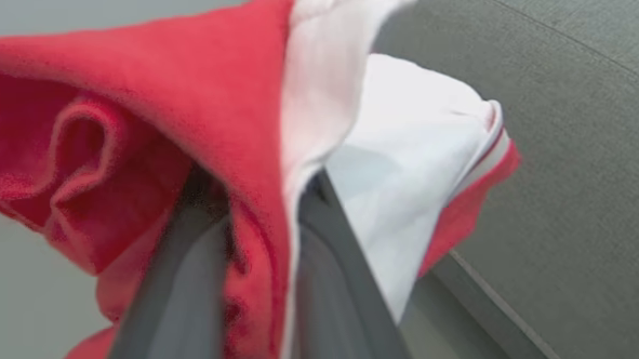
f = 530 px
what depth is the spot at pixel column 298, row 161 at 7.8 centimeters
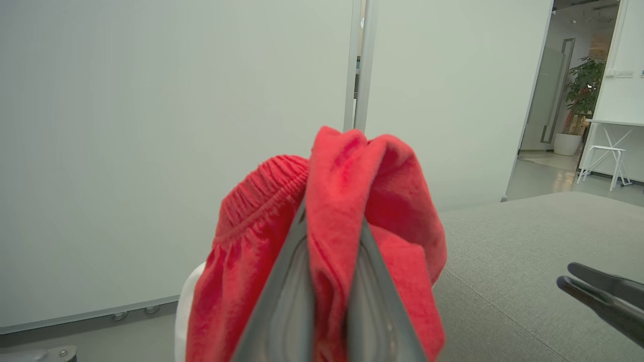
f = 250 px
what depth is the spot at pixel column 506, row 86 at 108.5 centimeters
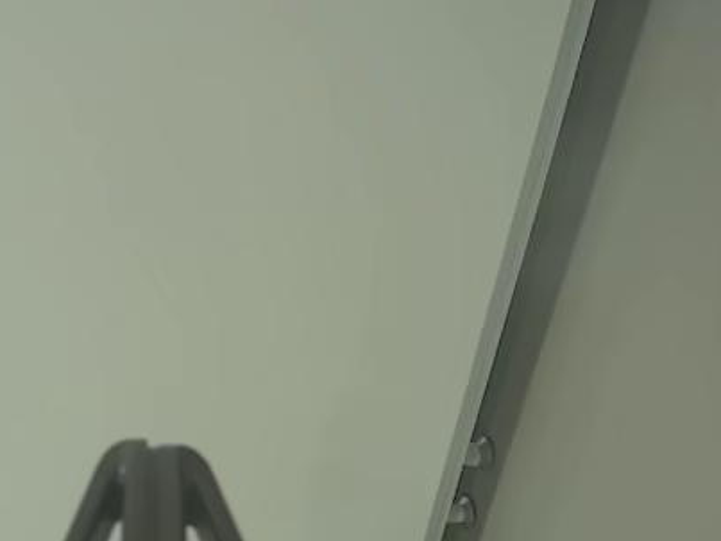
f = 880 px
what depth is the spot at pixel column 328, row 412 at 90.6 centimeters
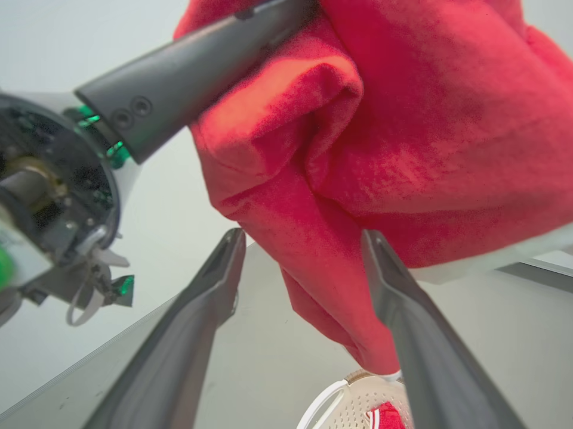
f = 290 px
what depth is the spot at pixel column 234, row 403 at 58.1 centimeters
